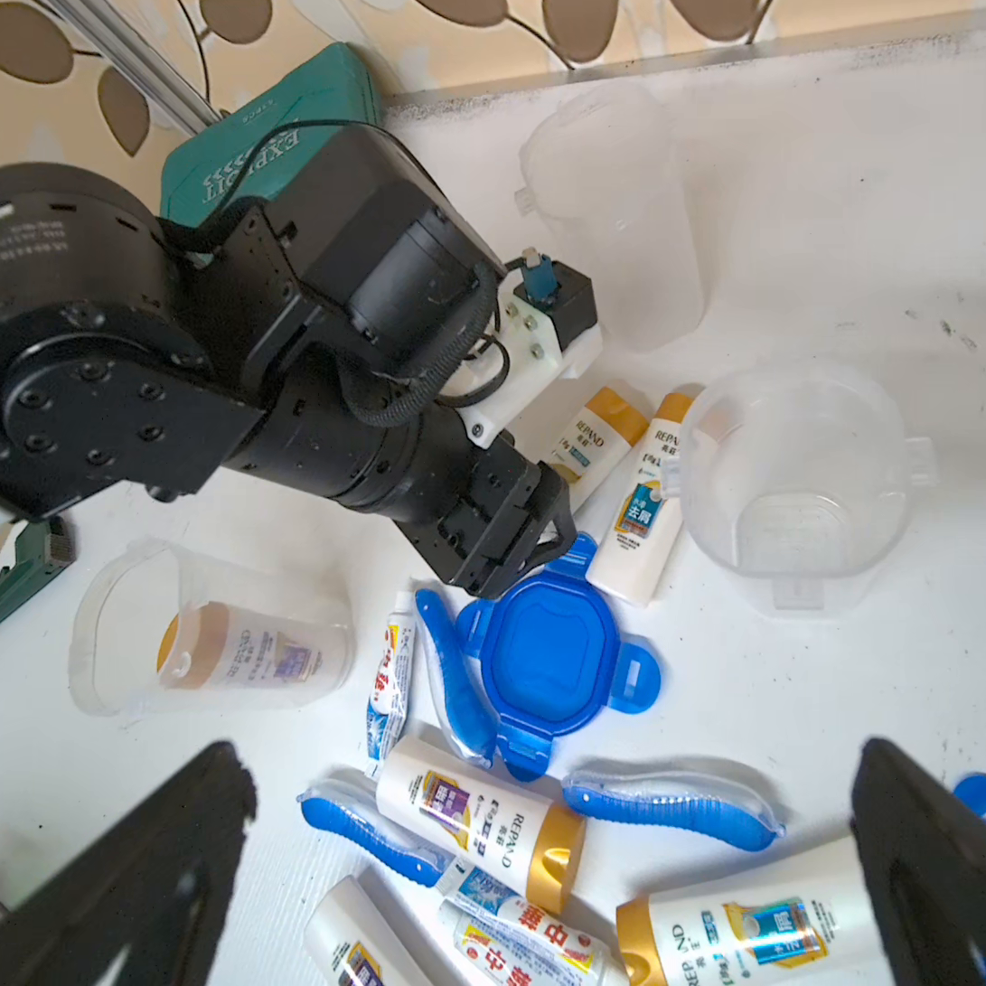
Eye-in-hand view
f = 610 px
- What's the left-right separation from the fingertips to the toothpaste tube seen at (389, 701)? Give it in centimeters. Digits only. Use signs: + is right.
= -9.8
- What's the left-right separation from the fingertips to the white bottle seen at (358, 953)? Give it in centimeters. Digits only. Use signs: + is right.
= -9.8
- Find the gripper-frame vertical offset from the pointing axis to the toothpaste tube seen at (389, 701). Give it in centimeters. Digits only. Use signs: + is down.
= 22.7
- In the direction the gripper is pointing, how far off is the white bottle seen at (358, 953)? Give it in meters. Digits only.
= 0.110
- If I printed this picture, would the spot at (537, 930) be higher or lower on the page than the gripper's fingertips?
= lower
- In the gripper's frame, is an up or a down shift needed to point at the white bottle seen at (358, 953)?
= down
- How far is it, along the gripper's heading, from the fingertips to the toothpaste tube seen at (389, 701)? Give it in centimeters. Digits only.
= 21.0
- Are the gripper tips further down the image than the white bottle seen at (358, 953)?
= no
